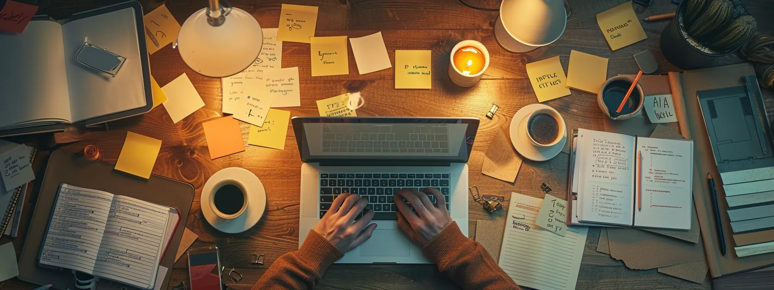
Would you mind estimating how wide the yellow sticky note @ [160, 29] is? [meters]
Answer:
I'd put it at 0.069m.
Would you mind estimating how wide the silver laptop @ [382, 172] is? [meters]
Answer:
I'd put it at 0.299m.
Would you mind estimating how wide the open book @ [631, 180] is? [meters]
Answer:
I'd put it at 0.220m.
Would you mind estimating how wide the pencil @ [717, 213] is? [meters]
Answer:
I'd put it at 0.009m.
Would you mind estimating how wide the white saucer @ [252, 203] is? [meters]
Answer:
I'd put it at 0.121m.
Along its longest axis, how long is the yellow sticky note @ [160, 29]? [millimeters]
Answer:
I'd put the yellow sticky note @ [160, 29] at 97mm.
